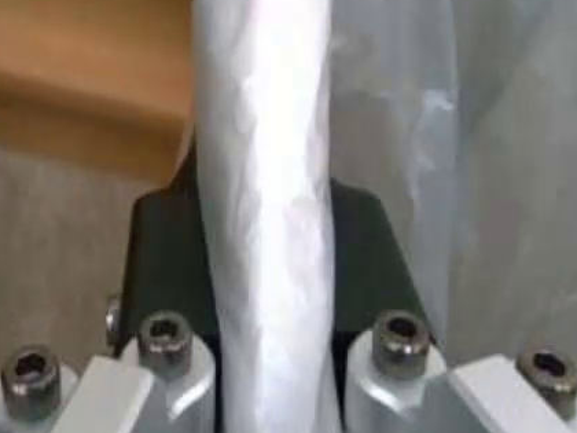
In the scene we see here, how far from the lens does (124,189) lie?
1.505 feet

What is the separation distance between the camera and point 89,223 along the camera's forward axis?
0.44m

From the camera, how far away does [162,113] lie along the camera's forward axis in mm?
427

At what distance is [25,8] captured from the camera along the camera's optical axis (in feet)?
1.38

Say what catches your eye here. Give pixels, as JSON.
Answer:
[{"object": "garbage bag", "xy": [293, 124]}]

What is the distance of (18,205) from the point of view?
0.42m

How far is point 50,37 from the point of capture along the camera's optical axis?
41.7 centimetres

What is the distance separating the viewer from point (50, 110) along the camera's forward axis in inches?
16.43

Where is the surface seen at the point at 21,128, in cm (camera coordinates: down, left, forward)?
(-4.4, 17.7, 42.3)

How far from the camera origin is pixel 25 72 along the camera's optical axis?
0.40 m
